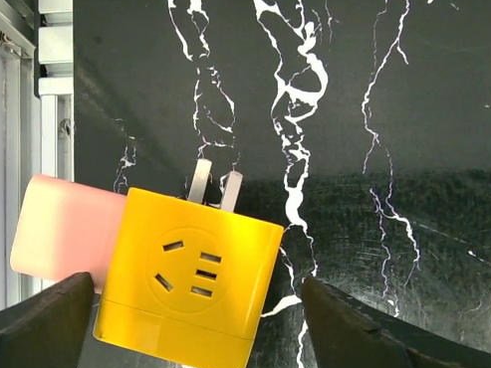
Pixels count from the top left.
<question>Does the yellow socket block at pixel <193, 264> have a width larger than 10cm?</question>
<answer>No.</answer>
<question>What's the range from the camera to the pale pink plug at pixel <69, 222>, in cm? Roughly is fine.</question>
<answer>16cm.</answer>
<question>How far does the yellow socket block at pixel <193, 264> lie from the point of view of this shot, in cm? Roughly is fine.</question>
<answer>14cm.</answer>
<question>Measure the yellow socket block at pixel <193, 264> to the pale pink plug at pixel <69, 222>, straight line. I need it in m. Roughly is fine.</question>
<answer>0.05m.</answer>
